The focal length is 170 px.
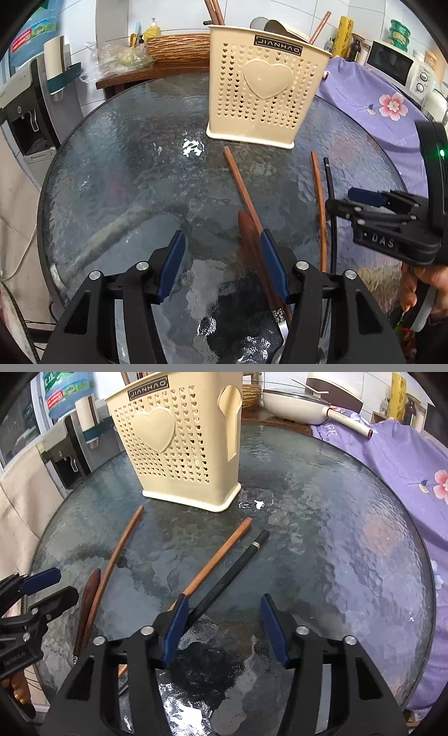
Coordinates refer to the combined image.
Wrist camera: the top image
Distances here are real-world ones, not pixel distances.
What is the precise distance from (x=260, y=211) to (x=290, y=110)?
134 mm

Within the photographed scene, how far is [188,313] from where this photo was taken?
0.106 m

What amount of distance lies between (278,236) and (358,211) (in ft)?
0.270

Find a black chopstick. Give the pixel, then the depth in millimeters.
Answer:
[330, 190], 194 millimeters

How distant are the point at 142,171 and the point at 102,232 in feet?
0.288

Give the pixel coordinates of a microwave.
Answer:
(400, 64)

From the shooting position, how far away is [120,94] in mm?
356

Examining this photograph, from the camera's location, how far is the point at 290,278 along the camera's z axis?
0.070m

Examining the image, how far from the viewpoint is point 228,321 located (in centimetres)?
10.4

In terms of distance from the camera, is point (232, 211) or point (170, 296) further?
point (232, 211)

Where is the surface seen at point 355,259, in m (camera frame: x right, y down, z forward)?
(0.148, 0.080, 0.138)

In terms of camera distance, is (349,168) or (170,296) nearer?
(170,296)

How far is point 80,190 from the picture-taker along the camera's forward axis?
0.532 feet

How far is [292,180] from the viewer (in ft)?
0.664

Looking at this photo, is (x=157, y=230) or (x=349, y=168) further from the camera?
(x=349, y=168)

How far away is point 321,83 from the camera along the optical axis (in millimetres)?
561

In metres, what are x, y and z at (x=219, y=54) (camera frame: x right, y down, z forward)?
(-0.005, -0.143, 0.143)

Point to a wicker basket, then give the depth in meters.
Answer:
[179, 47], 0.491 meters

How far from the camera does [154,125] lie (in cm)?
25.7

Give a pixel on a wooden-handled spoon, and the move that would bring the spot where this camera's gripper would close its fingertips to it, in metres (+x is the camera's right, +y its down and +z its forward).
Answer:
(252,241), offset (0.024, 0.009, 0.006)

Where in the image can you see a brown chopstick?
(242,188)

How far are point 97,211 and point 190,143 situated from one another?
15.0 cm

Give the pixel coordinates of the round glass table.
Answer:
(126, 173)
